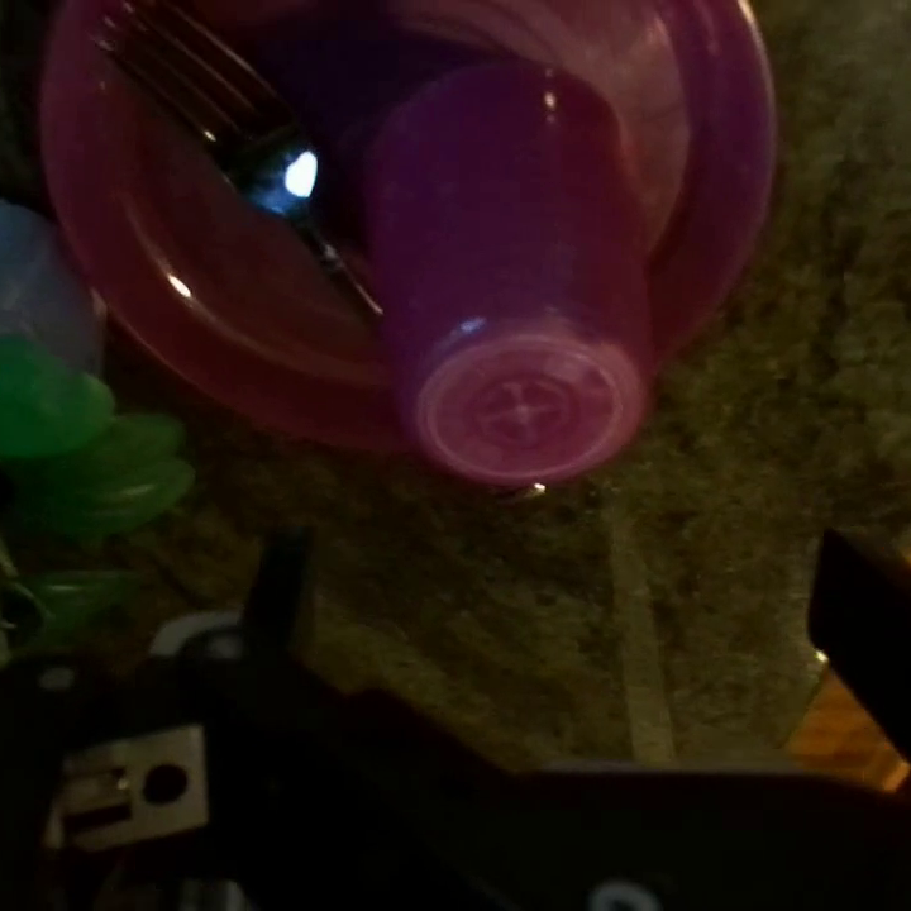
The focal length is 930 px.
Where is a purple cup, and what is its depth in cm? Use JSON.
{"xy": [513, 242], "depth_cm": 19.4}
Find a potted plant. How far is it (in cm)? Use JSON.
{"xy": [24, 392], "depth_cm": 19.1}
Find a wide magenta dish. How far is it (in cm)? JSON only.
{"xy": [252, 343], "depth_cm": 29.5}
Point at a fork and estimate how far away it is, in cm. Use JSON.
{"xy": [271, 158], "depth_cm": 24.1}
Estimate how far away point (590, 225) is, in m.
0.200
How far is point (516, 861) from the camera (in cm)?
7.2
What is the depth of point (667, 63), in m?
0.227
